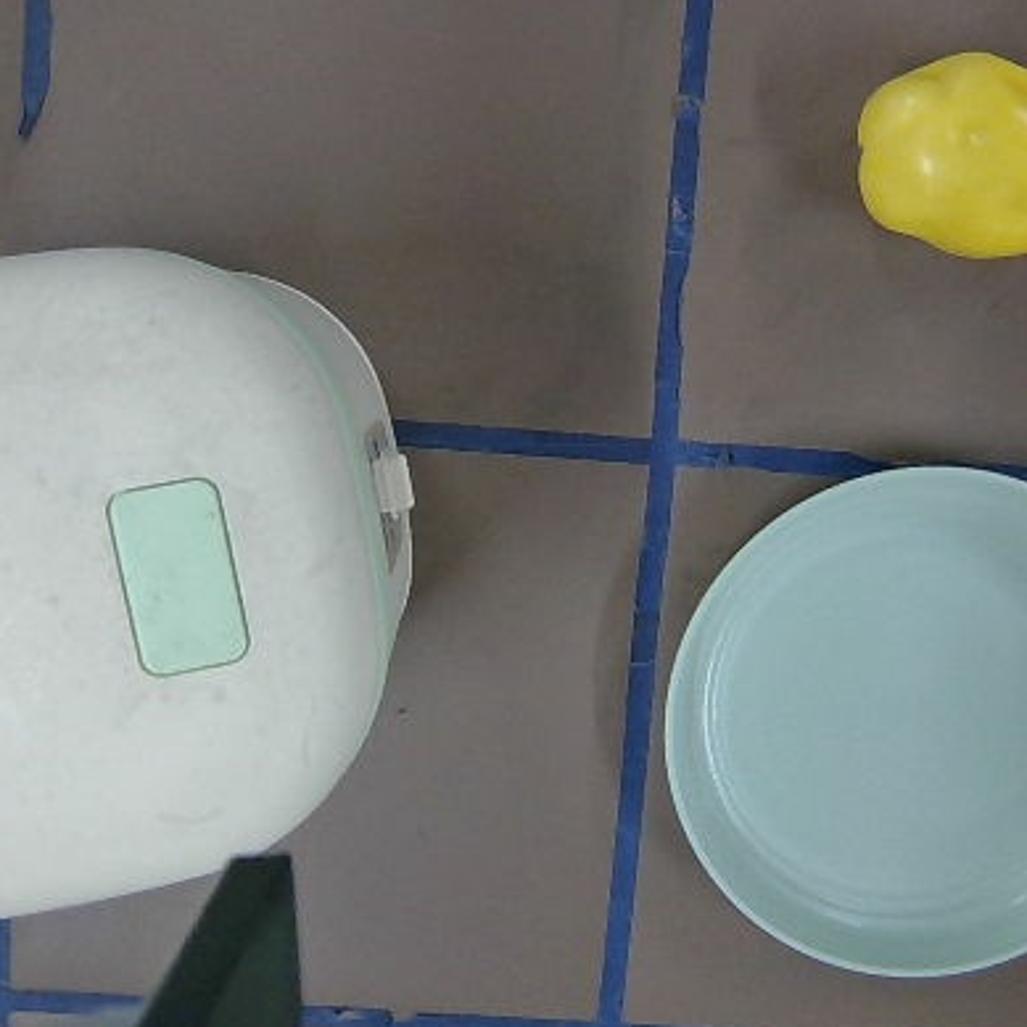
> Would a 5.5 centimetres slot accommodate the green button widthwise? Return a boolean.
true
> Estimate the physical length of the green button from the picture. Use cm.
approximately 4.5 centimetres
